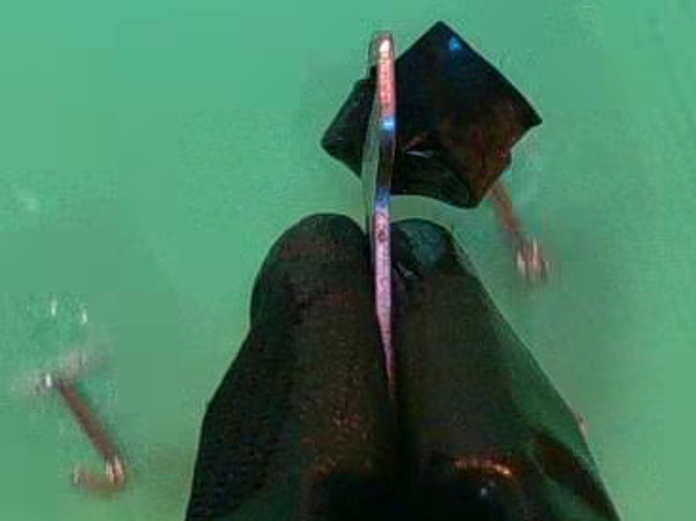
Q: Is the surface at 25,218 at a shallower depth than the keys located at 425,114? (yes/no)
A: No
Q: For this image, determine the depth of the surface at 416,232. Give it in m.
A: 0.099 meters
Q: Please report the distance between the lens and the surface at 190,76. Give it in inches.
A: 5.1 inches
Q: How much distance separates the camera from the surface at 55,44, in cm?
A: 12.7 centimeters
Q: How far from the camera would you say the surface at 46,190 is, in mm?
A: 134 millimeters
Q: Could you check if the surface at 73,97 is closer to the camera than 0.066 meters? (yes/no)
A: No
